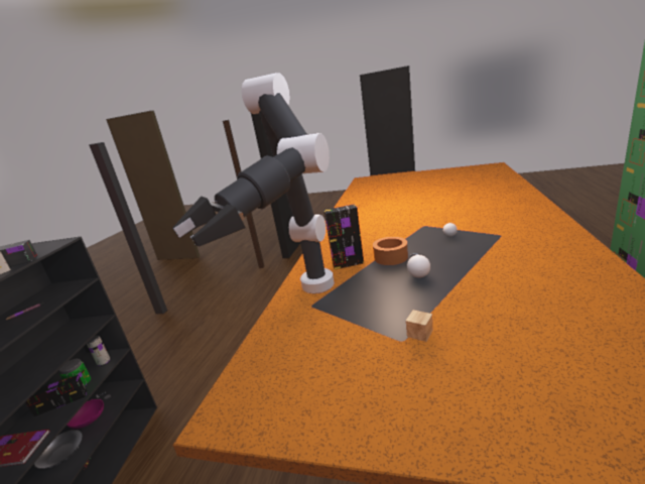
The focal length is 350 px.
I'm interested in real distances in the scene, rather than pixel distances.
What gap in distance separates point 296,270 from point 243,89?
21.75 inches

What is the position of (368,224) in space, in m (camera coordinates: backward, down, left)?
(-1.356, -0.069, -0.180)

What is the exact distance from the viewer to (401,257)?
100.0cm

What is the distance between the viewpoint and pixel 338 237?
99.8 cm

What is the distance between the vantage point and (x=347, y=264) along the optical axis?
1.033m

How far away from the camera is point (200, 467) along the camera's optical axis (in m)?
1.459

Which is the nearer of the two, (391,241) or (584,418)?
(584,418)

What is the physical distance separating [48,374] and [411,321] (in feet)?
4.357

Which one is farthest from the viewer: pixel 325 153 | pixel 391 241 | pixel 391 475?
pixel 391 241

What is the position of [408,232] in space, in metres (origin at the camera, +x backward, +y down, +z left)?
(-1.215, -0.034, -0.303)

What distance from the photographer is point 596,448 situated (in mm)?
445

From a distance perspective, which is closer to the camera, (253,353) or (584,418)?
(584,418)

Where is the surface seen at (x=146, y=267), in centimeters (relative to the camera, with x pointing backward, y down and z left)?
(-258.1, 19.2, 131.5)

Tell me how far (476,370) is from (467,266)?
38.8 centimetres

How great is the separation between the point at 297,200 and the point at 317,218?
7.6 centimetres

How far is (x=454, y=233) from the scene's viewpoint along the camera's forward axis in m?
1.104

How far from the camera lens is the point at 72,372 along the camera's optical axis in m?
1.406

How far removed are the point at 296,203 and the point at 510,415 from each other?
580 mm

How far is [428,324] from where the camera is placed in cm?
68.0

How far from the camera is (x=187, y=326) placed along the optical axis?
8.223 feet

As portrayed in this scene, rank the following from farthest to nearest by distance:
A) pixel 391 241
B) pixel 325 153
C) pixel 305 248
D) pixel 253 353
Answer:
pixel 391 241 > pixel 305 248 > pixel 253 353 > pixel 325 153

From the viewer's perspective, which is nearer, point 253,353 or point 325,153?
point 325,153

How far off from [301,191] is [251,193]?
28.2 centimetres
